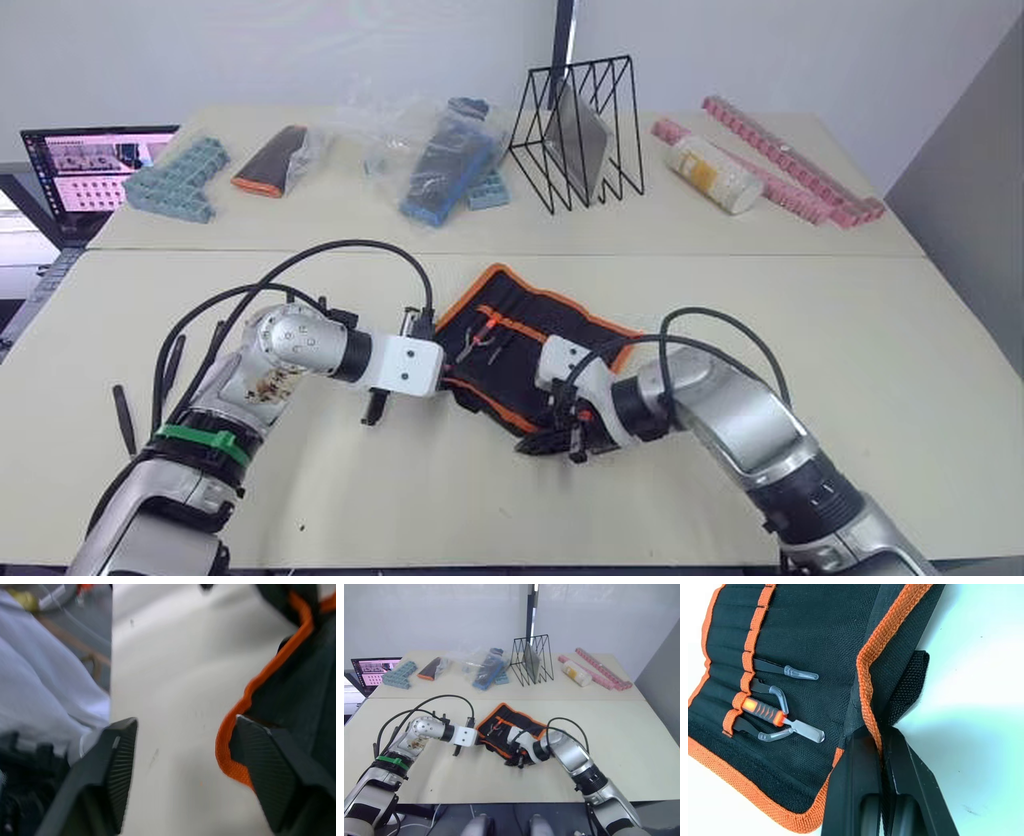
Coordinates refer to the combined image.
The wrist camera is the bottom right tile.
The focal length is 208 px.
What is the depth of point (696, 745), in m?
0.15
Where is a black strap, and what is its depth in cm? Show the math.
Location: (911, 686)
Endpoints: (898, 683), (919, 695)
Span in pixels = √((919 - 898)² + (695 - 683)²) = 24 px
Real span ≈ 1.1 cm
Depth = focal length × real span / span in pixels = 208 × 1.1 / 24 = 9.5 cm
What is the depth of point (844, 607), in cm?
11.6
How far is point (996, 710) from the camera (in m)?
0.08
